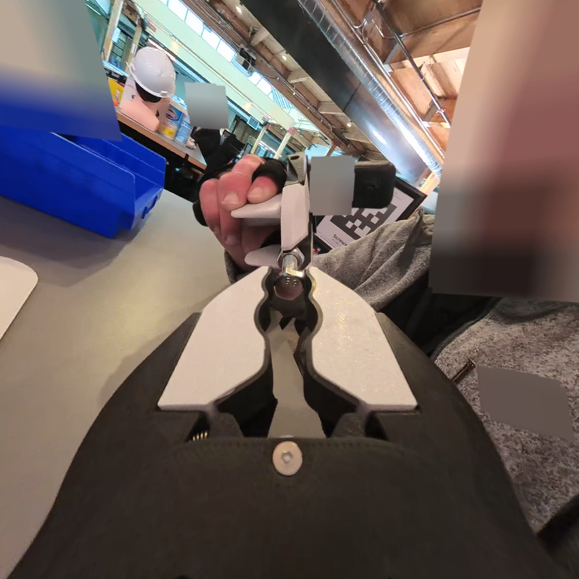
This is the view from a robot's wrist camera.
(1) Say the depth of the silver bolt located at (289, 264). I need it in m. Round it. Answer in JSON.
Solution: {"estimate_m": 0.15}
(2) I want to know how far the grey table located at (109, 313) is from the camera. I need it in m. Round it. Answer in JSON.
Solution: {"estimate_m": 0.24}
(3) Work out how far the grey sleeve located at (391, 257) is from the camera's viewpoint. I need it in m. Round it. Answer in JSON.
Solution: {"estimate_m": 0.43}
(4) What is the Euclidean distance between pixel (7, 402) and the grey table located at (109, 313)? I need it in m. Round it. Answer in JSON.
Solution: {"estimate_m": 0.10}
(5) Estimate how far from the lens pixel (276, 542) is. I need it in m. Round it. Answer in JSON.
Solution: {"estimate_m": 0.04}
